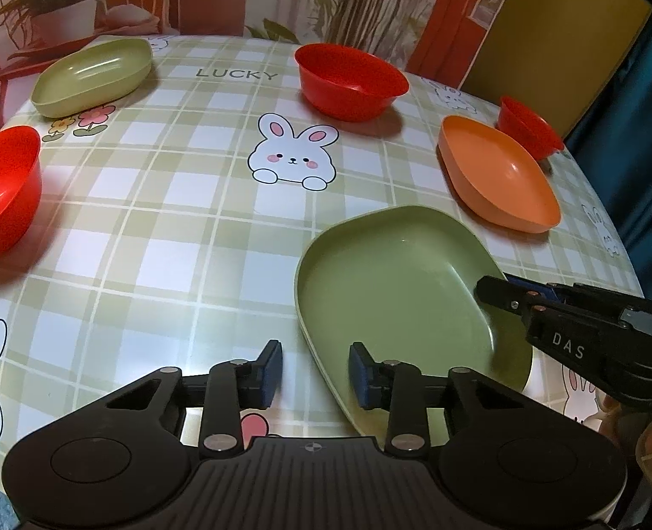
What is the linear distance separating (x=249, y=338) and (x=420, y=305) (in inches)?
4.35

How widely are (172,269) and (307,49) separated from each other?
10.34 inches

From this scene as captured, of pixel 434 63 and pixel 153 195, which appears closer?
pixel 153 195

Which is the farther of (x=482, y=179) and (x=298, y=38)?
(x=298, y=38)

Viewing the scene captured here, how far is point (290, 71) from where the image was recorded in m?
0.338

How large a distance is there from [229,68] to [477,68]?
1.426ft

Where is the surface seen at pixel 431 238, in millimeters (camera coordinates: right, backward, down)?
(77, -222, -19)

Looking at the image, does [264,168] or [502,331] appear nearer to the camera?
[502,331]

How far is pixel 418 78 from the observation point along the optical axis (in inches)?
16.98

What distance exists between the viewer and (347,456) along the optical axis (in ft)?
0.182

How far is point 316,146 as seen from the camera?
0.271 metres

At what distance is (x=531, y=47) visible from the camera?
402mm

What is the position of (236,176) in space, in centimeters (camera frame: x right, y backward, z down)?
(-6.9, -23.2, -6.8)

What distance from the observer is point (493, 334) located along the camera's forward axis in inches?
7.84

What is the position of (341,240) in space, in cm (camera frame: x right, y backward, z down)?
(1.0, -20.0, -1.5)

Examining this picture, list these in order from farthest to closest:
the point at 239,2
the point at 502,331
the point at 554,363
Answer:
the point at 239,2 → the point at 554,363 → the point at 502,331

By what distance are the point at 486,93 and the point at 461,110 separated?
0.190 meters

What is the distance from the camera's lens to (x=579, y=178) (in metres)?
0.432

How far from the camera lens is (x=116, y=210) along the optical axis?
19.2cm

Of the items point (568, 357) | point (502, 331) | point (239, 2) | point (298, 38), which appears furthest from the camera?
point (298, 38)

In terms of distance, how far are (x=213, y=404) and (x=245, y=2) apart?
1.806 ft

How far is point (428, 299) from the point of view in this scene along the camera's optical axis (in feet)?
0.676

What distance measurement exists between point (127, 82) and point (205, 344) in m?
0.273
